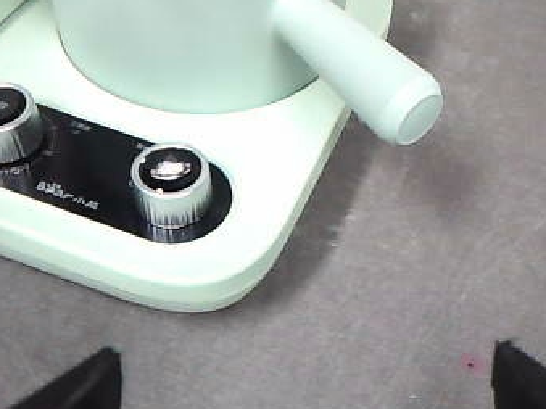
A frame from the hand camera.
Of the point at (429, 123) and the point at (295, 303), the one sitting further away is the point at (295, 303).
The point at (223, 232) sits 314 mm from the camera.
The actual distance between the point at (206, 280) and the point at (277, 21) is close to 118 mm.
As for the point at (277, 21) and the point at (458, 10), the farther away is the point at (458, 10).
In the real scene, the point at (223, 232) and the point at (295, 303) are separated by 64 mm, point to point.
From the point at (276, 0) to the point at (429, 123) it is 86 mm.
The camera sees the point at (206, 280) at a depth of 300 mm.
